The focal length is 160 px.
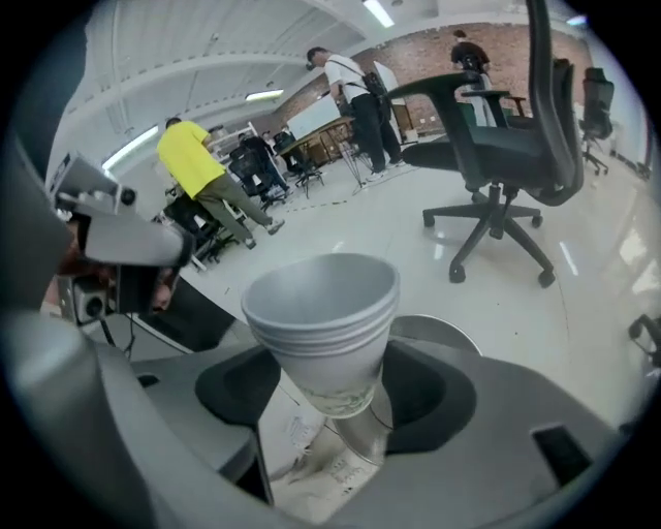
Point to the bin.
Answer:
[441,334]

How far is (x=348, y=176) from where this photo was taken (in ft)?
7.192

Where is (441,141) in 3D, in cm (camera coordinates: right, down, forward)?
(34.8, -38.0, 35.0)

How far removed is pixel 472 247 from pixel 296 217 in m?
1.634

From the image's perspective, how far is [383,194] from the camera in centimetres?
125.7

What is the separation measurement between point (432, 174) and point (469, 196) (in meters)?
0.583

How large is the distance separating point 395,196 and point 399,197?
0.045 meters

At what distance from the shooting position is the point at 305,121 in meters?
1.295

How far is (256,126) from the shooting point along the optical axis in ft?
11.410

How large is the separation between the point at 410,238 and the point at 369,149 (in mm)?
1245

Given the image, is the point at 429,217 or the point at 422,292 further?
the point at 429,217

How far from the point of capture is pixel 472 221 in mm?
645

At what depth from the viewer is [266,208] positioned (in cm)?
273.1

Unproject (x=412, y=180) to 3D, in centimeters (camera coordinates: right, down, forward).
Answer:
(77.0, -76.9, 125.6)

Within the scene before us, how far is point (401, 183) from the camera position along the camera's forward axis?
4.234 feet

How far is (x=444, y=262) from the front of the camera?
22.79 inches

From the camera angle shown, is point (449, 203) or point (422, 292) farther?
point (449, 203)

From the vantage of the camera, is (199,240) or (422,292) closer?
(422,292)
